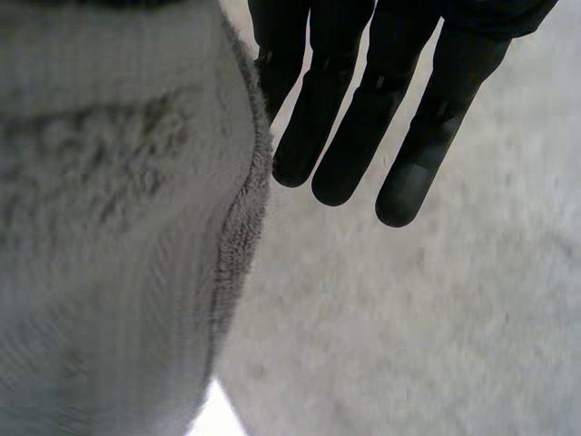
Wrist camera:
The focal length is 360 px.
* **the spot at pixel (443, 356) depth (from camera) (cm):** 52
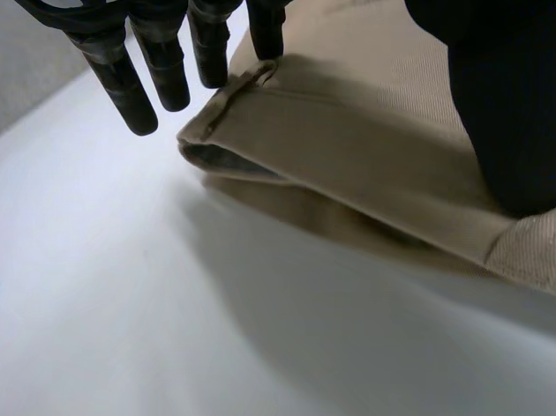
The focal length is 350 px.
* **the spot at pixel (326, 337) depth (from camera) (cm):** 17
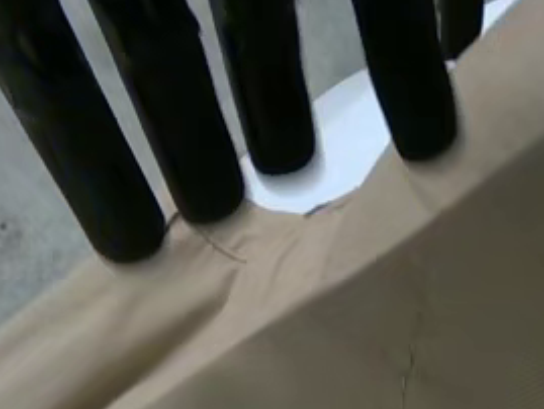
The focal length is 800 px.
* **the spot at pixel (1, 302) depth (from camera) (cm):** 68
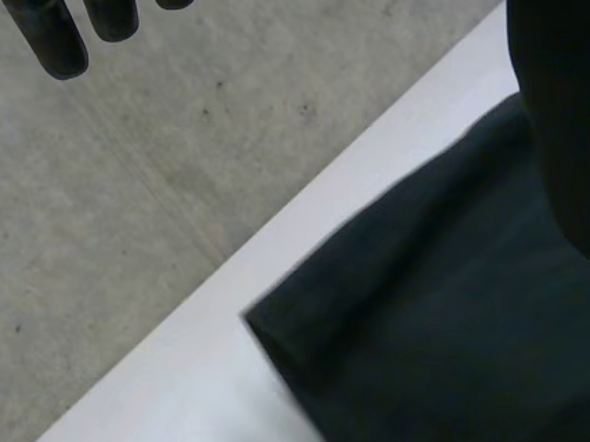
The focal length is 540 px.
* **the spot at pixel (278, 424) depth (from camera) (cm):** 32
